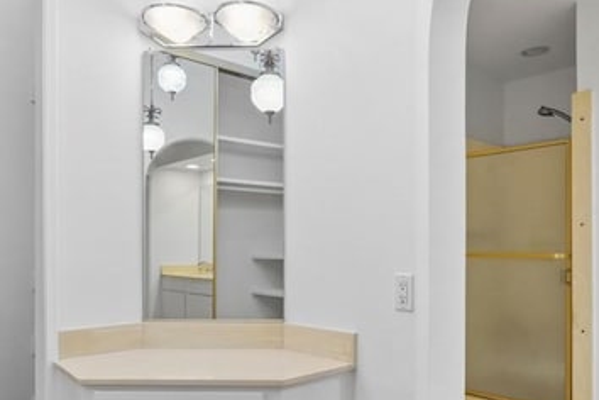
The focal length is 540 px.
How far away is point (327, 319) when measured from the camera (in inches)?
77.8

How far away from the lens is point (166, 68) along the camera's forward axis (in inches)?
90.2

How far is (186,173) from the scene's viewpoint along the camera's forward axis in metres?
2.27

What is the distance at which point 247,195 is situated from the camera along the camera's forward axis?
7.41 feet

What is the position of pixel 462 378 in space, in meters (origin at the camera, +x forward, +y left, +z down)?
(1.66, -0.53, 0.58)

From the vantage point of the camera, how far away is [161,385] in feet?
5.61

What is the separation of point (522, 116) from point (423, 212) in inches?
125

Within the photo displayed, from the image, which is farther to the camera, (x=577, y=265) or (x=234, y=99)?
(x=577, y=265)

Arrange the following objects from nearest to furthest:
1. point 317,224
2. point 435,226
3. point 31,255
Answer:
point 435,226 → point 317,224 → point 31,255

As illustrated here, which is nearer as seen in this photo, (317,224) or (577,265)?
(317,224)

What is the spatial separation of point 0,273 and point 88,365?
4.17 ft

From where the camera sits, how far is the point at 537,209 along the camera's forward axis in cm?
327

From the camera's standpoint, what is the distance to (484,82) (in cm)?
438

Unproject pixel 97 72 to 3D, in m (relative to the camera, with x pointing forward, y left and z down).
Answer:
(2.17, 0.77, -0.48)

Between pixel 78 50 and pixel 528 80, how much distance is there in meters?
3.55

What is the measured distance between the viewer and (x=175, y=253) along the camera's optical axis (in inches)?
88.0

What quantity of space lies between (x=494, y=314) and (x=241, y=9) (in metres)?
2.45

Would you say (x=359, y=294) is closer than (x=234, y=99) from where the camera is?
Yes

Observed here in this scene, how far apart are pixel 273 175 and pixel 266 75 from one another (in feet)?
1.34

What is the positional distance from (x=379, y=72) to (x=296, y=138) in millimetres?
476

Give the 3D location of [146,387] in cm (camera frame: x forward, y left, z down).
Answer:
(172, 50, 61)

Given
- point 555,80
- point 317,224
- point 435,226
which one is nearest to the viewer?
point 435,226

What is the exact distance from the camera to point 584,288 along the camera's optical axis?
9.64 feet
